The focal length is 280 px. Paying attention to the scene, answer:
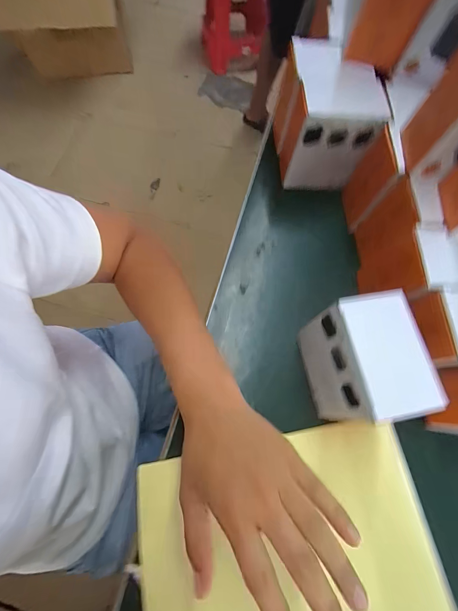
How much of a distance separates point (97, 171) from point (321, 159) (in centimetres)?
178.6

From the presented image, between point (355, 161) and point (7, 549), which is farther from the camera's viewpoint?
point (355, 161)

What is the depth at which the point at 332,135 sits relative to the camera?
330 millimetres

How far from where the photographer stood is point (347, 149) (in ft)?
1.14

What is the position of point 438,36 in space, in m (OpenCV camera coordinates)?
(0.221, -0.284, 0.290)

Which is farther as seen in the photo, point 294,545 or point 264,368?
point 264,368

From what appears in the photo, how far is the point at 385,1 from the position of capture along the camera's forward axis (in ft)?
1.00

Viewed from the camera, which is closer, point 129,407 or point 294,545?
point 294,545

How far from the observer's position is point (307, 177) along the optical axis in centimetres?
38.9

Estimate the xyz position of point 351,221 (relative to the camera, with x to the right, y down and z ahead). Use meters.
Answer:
(0.168, -0.115, 0.379)

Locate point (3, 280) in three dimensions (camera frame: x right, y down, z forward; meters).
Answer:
(-0.161, -0.018, 0.196)

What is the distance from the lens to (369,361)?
230mm

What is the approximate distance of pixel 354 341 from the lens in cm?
23.4

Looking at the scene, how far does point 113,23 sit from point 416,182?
1362 mm

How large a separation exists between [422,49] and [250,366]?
1.320ft

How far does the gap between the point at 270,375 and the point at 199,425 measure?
0.392 feet

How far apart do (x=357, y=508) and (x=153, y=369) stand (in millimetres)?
335

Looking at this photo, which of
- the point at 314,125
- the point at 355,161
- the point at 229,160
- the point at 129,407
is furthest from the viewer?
the point at 229,160

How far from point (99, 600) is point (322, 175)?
0.74 meters

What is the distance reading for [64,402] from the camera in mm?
291

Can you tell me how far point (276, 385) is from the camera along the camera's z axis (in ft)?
1.06

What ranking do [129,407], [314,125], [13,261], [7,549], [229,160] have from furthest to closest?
[229,160]
[129,407]
[314,125]
[7,549]
[13,261]

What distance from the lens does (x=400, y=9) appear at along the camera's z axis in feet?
1.04
